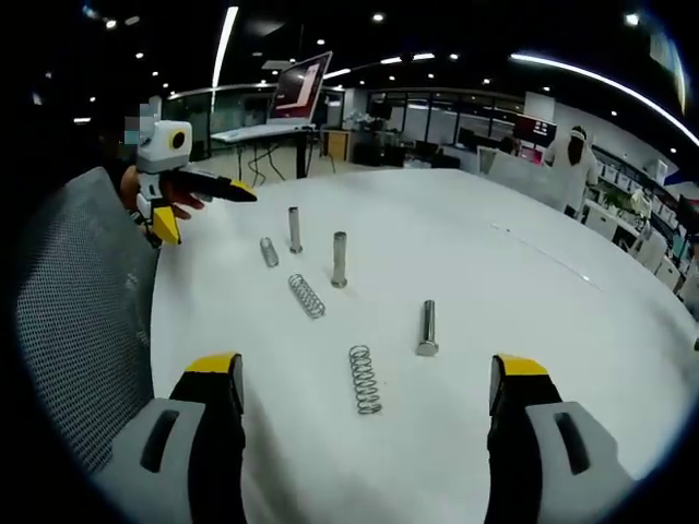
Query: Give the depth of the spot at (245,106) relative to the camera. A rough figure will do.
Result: About 374 cm.
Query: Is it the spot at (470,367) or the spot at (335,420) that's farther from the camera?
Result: The spot at (470,367).
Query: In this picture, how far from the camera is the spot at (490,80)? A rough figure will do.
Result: About 300 cm.
